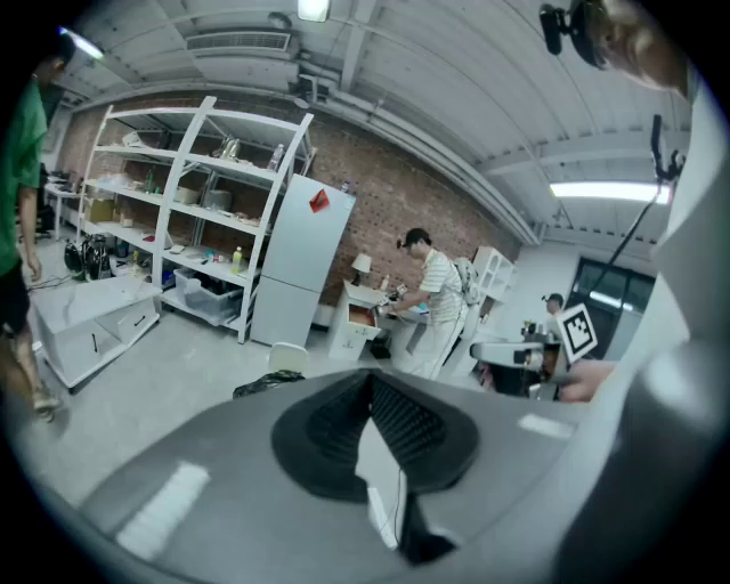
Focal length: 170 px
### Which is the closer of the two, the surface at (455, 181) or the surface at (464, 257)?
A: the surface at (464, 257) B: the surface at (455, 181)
B

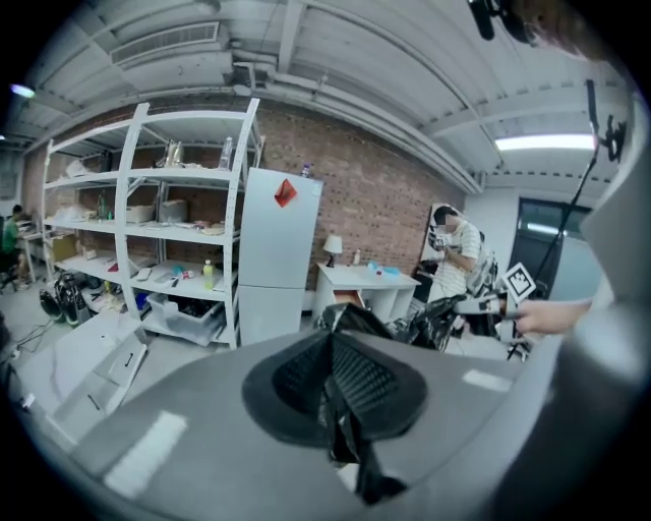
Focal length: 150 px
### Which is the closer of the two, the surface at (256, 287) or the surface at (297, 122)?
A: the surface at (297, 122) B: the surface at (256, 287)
B

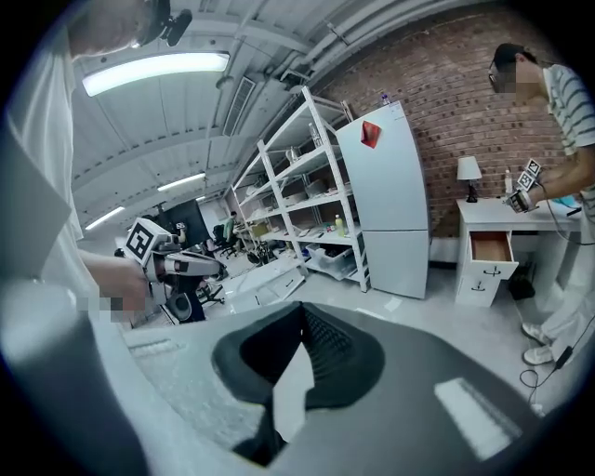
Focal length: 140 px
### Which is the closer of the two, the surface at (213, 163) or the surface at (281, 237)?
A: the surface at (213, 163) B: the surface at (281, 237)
B

